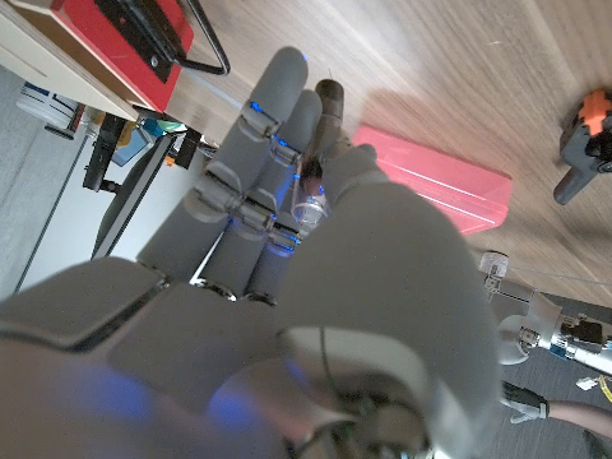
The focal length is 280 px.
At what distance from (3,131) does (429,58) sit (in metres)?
1.437

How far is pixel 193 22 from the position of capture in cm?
30.7

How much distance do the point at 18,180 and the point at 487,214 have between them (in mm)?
1782

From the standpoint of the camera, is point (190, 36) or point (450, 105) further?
point (190, 36)

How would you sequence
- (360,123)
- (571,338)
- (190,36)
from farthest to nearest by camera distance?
(571,338) > (360,123) > (190,36)

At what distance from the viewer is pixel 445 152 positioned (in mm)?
342

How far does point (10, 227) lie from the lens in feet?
4.637

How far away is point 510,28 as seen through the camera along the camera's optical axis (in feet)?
0.608

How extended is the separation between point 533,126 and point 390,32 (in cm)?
15.2

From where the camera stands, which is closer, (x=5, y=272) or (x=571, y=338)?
(x=571, y=338)

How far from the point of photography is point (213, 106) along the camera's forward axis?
1.611 feet

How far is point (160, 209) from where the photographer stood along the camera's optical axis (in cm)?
219.5

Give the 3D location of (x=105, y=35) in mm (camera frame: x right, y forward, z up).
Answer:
(-152, 220, 136)

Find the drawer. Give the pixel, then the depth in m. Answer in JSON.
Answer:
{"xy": [151, 37], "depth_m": 0.252}

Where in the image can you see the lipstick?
[325, 94]

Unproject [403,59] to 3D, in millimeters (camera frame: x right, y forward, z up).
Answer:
(83, 241, 133)

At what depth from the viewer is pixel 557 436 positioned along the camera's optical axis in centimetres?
150.7

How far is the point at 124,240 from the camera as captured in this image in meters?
2.099

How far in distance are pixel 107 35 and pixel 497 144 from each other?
363 mm
